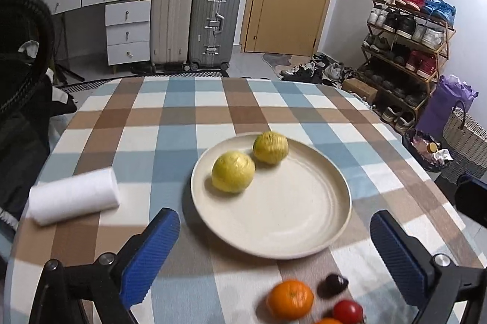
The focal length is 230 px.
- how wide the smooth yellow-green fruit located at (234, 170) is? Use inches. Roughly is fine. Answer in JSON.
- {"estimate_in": 2}
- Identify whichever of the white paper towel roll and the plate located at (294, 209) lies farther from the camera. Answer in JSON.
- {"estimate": "plate"}
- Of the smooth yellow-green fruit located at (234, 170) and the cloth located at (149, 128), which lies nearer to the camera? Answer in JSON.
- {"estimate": "smooth yellow-green fruit"}
